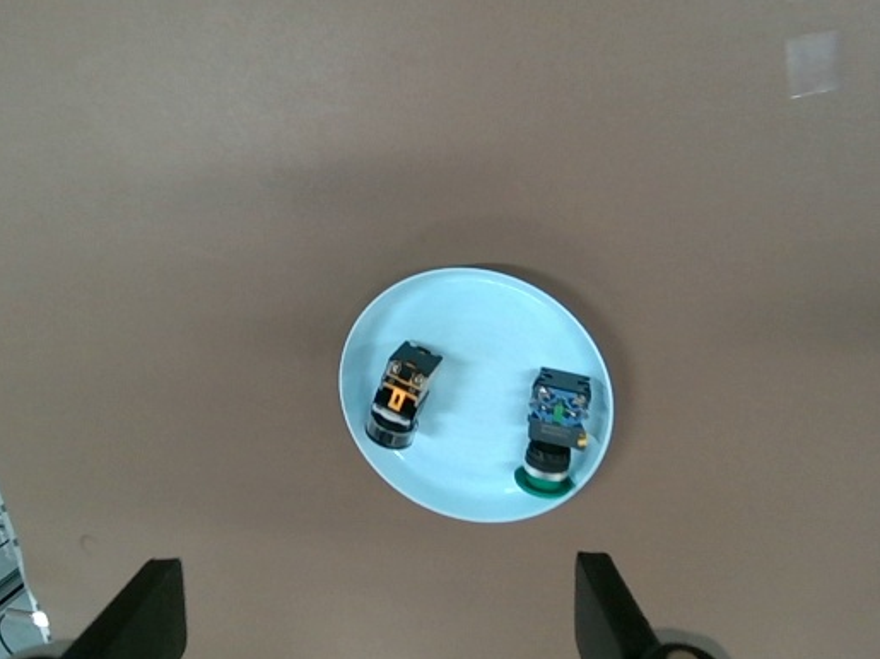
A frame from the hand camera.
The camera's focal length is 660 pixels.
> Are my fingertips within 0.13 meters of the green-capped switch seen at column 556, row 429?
No.
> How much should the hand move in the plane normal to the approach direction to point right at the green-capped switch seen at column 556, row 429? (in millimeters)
right by 91, then down by 29
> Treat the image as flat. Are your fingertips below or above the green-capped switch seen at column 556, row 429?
Below.
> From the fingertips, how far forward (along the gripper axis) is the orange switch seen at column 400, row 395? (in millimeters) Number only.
266
